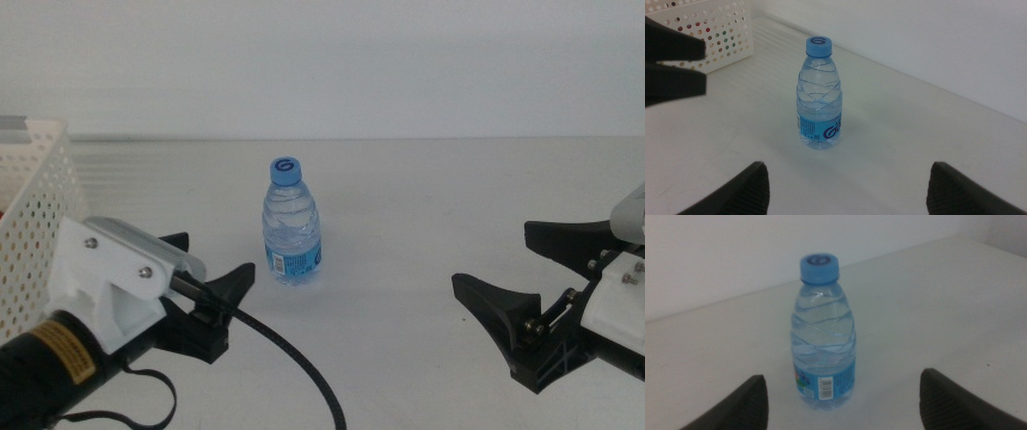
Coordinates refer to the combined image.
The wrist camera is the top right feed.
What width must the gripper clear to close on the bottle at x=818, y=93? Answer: Best guess: 6.2 centimeters.
